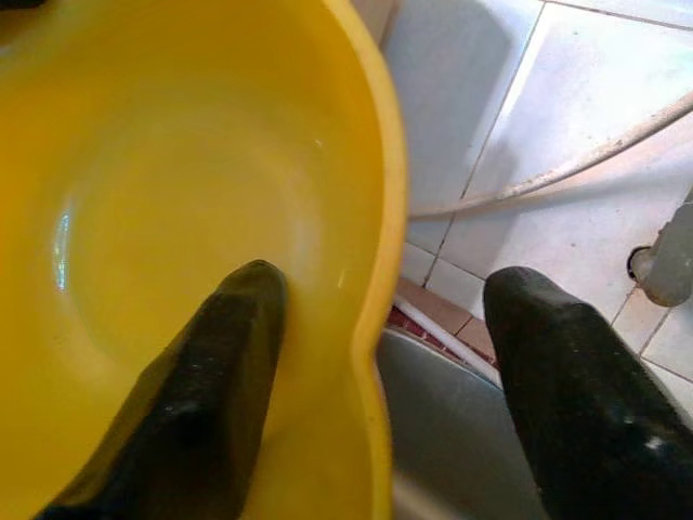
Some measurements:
For the spot at (x=354, y=369) versus the spot at (x=656, y=367), closer to the camera is the spot at (x=354, y=369).
The range from the camera to the spot at (x=668, y=203) is fourteen inches.
The estimated depth of the spot at (x=324, y=285) from the camera is four inches.
The camera is separated from the spot at (x=619, y=269) by fifteen inches.
In this photo, of the spot at (x=391, y=166) and the spot at (x=404, y=330), the one closer to the camera is the spot at (x=391, y=166).
The 3D distance between the spot at (x=404, y=330) and the spot at (x=354, y=369) comes to thirteen inches.
Taking depth into account, the spot at (x=656, y=367) and the spot at (x=324, y=285) are sixteen inches apart.
